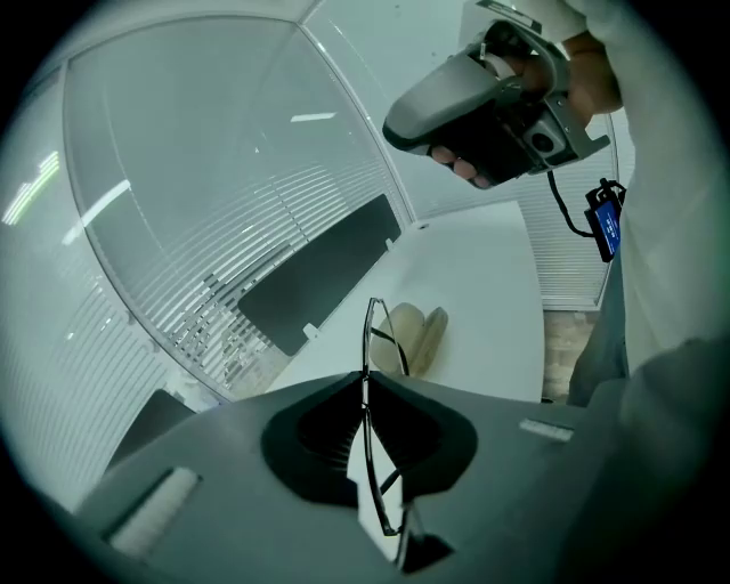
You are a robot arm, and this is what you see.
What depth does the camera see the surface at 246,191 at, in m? 0.410
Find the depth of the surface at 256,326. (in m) 0.414
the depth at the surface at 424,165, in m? 0.784
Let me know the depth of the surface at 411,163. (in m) 0.813
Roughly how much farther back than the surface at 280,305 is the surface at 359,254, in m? 0.224
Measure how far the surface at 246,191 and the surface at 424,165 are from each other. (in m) 0.854
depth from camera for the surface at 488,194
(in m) 0.689
